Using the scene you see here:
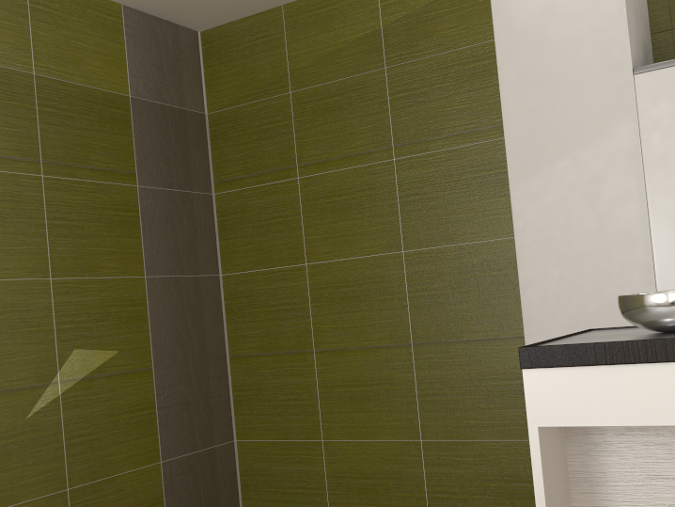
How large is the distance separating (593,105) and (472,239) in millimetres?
725

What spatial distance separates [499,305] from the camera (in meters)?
3.47

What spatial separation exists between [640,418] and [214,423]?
2592 mm

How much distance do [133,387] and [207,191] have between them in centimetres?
110

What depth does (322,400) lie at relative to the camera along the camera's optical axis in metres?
3.92

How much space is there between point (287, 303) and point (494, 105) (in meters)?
1.36

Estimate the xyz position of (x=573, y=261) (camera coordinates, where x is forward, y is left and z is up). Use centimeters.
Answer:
(331, -94, -3)

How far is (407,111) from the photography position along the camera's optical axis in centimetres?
370

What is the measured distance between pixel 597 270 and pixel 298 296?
1.43 meters

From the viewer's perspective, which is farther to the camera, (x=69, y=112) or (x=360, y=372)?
(x=360, y=372)

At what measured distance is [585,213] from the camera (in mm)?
3287

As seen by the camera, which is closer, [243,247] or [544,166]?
[544,166]

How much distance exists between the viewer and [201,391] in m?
4.03

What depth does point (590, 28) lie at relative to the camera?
10.8 ft

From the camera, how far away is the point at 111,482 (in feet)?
11.4

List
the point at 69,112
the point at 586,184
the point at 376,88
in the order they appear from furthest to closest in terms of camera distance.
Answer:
the point at 376,88 > the point at 69,112 > the point at 586,184

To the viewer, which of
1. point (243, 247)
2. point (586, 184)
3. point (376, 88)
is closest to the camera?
point (586, 184)

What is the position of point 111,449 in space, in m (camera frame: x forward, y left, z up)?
(3.51, 0.95, -0.82)

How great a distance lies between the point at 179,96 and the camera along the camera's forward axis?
13.6 ft

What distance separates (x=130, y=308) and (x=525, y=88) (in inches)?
76.2

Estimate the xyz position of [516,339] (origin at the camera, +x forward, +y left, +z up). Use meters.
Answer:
(3.43, -0.74, -0.35)

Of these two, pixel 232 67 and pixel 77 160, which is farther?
pixel 232 67

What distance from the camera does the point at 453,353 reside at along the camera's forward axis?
11.7ft
